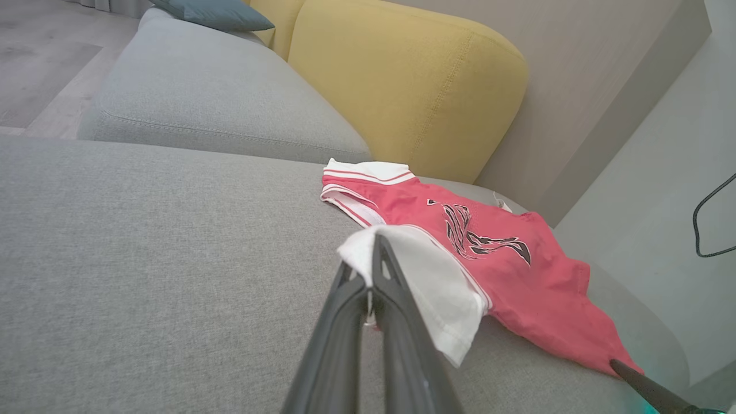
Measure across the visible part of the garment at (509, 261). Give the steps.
Physical size: about 40.1 cm
Edges: (366, 162), (618, 337)
Apparent size = sqrt((618 - 366)^2 + (337 - 162)^2) = 307 px
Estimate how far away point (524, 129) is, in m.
0.751
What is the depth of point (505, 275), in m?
0.279
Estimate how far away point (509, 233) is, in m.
0.412
